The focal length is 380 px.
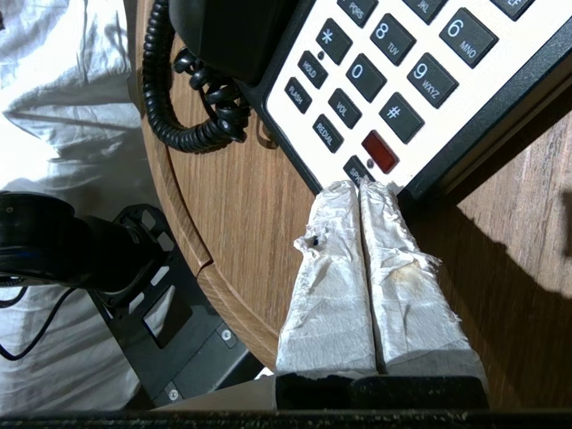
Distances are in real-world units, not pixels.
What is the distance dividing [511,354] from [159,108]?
0.246 metres

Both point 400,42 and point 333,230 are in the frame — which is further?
point 400,42

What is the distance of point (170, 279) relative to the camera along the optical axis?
49.1 cm

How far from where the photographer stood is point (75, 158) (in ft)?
1.601

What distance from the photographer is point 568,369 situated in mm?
125

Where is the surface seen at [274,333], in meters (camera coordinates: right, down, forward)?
(-0.006, 0.067, 0.218)

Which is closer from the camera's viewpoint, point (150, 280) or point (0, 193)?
point (0, 193)

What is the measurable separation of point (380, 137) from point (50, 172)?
0.483m

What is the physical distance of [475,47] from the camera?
0.100 m

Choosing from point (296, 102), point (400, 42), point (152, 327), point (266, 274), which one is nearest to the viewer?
point (400, 42)

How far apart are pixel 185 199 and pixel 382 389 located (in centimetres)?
22.4

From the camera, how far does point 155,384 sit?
0.450 m

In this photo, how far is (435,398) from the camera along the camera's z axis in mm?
61

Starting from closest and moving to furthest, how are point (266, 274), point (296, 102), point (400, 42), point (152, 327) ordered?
point (400, 42)
point (296, 102)
point (266, 274)
point (152, 327)

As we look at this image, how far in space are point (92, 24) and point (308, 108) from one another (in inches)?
13.10

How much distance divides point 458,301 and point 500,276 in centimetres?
2.0

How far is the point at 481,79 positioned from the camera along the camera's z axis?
10.1 centimetres

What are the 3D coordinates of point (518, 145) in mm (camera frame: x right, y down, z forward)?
(83, -25, 130)

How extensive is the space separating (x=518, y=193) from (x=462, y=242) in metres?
0.028

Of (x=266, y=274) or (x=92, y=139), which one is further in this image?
(x=92, y=139)

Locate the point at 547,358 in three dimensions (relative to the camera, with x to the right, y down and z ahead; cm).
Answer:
(9.4, 5.2, 12.9)

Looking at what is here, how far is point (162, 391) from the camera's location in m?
0.443

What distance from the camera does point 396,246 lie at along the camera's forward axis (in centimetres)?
9.2
